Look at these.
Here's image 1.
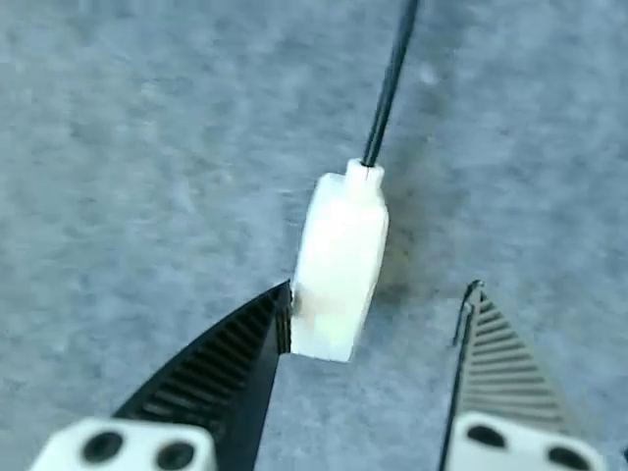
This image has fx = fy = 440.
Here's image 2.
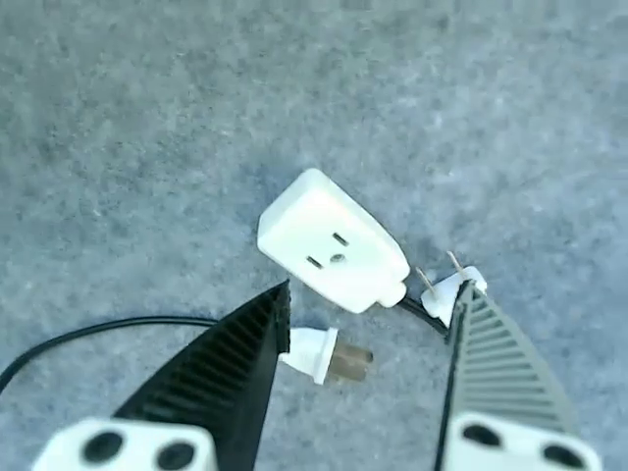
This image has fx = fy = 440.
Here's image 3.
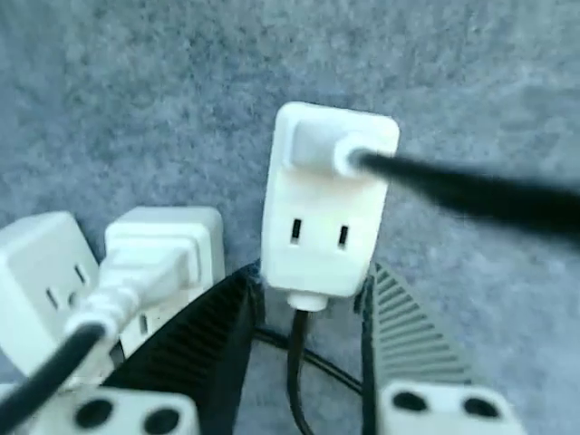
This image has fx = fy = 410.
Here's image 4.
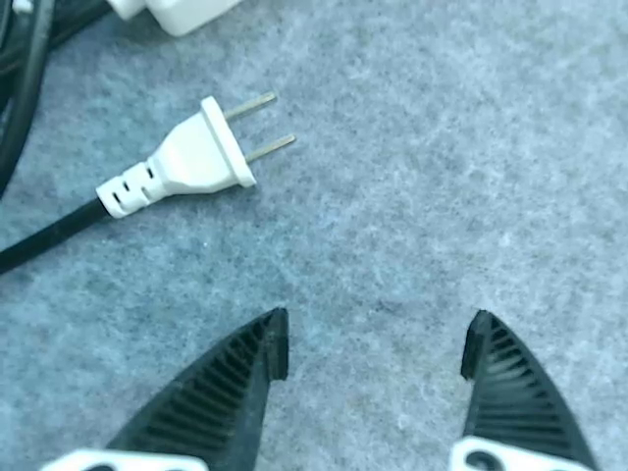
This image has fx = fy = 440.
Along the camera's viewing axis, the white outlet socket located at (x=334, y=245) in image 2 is 142 mm out.
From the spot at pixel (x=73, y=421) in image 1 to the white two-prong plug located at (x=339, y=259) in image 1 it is 143 mm.
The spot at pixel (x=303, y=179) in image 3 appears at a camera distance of 96 mm.
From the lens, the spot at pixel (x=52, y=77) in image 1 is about 129 mm away.
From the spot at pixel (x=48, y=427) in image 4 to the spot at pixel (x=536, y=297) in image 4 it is 140 mm.
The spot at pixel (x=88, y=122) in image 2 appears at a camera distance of 154 mm.
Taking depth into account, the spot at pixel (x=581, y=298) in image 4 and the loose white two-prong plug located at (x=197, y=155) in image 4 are 118 mm apart.
